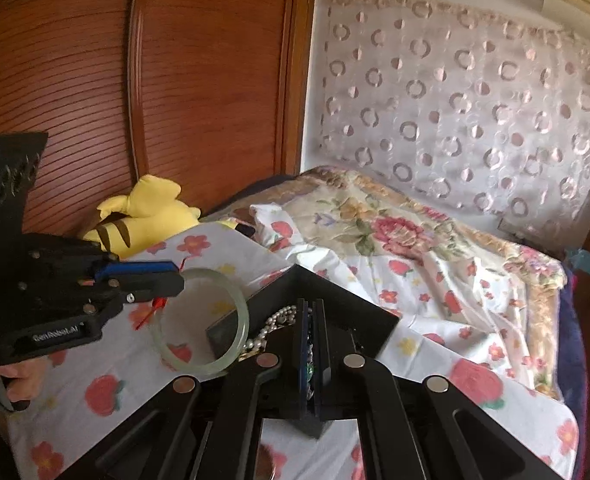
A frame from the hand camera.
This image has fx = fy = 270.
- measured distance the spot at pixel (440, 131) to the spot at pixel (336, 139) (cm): 85.3
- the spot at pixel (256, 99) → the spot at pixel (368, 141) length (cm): 116.1
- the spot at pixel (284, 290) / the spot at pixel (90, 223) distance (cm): 55.7
